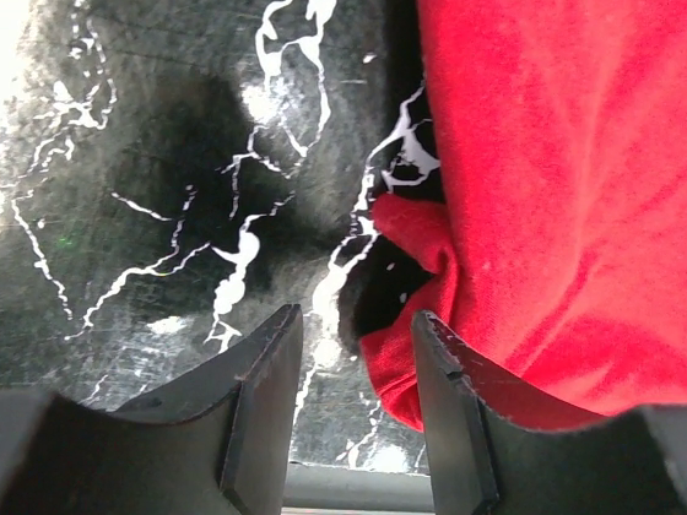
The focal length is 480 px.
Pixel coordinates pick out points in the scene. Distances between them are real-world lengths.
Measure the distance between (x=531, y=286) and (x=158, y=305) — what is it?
0.116 metres

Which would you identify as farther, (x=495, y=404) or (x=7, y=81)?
(x=7, y=81)

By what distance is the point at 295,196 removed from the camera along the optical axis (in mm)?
150

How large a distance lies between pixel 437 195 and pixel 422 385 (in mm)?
67

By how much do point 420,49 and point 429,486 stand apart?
200 mm

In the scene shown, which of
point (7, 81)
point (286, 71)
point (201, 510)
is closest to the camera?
point (201, 510)

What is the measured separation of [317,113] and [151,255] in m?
0.064

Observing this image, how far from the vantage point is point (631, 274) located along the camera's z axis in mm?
221

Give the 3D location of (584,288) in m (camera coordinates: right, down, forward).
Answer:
(0.106, 0.014, 0.204)

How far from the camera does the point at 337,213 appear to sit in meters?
0.157

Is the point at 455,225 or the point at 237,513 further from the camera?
the point at 455,225

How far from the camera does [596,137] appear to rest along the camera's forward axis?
0.586ft

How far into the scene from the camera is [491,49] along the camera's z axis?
12.7 centimetres

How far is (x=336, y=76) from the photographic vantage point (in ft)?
0.459

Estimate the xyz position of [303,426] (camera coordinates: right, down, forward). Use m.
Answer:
(-0.015, 0.066, 0.188)

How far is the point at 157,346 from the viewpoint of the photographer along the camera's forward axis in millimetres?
153

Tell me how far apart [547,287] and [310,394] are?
0.094 m

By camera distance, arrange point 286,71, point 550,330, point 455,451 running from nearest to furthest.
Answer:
point 455,451 < point 286,71 < point 550,330

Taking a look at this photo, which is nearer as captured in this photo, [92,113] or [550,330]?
[92,113]

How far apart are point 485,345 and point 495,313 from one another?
12 millimetres

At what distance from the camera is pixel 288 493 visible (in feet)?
0.659

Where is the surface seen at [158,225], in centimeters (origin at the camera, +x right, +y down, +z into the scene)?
(-5.3, -0.9, 13.8)

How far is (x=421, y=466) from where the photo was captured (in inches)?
8.73
